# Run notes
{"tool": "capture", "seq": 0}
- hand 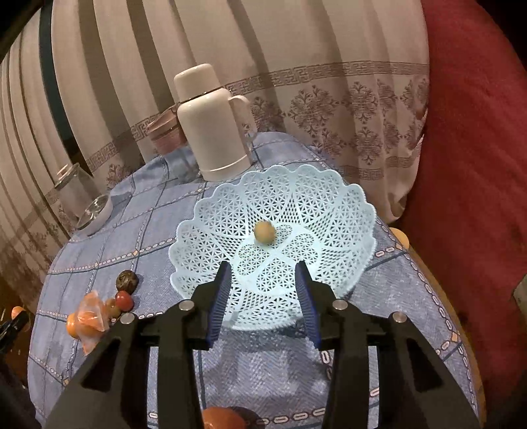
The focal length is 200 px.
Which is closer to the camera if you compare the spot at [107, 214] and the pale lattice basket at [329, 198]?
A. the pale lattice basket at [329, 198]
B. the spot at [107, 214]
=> A.
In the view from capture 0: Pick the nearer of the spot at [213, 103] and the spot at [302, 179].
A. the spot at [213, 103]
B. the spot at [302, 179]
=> B.
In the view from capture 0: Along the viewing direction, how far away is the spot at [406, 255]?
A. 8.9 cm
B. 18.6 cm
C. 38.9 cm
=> B.
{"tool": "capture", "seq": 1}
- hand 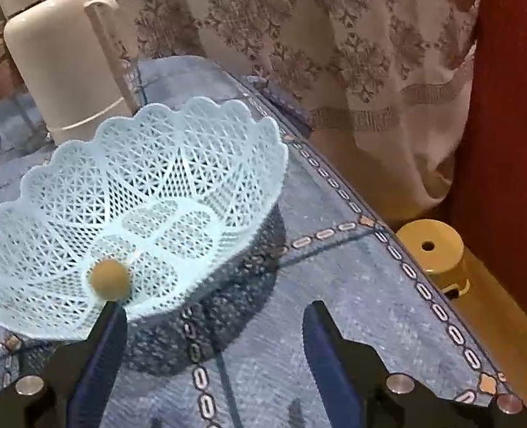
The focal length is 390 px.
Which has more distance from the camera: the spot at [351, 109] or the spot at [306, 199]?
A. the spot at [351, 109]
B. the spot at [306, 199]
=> A.
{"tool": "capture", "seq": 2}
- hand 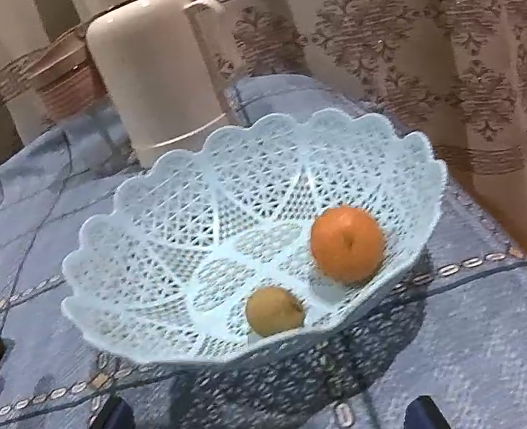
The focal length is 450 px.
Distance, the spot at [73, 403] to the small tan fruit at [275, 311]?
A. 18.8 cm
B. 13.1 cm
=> B.
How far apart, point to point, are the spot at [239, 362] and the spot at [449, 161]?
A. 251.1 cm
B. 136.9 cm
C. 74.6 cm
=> C.
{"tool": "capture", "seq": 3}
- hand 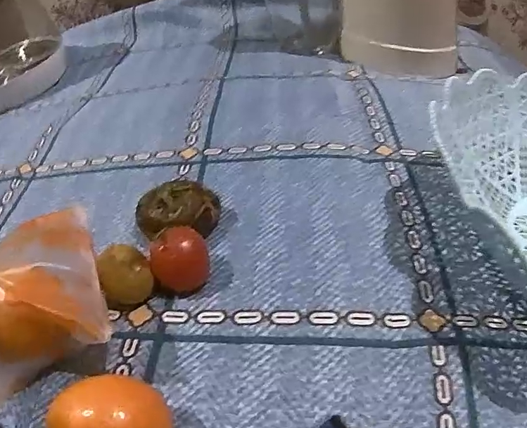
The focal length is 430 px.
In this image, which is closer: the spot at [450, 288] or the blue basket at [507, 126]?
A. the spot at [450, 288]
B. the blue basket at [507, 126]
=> A.
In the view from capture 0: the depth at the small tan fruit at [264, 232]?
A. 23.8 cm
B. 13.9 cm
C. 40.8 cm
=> A.
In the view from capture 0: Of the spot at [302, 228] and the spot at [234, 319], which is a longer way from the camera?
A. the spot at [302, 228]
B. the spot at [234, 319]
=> A.
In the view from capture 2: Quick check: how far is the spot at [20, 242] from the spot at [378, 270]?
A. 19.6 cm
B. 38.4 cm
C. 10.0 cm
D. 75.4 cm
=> B.
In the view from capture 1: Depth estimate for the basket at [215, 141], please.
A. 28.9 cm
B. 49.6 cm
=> A.
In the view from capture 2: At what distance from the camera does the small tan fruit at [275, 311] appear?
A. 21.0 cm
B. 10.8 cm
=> A.
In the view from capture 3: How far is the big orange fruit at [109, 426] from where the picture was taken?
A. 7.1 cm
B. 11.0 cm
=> B.
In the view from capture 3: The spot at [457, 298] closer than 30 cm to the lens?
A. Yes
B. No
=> A.
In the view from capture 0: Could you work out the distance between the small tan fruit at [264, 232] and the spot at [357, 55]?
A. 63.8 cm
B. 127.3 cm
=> A.
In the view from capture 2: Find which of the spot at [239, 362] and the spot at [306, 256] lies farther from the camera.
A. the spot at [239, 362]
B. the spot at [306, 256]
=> B.
